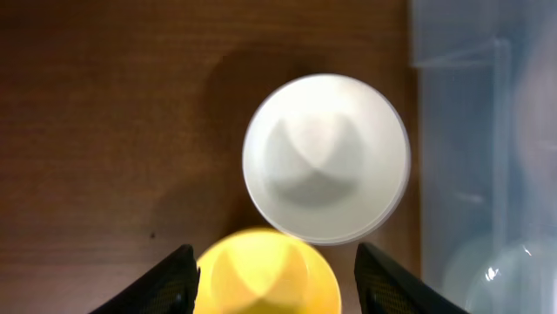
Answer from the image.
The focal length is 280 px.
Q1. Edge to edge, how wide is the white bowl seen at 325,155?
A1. ~12.1 cm

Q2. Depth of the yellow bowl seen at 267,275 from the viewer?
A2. ~24.9 cm

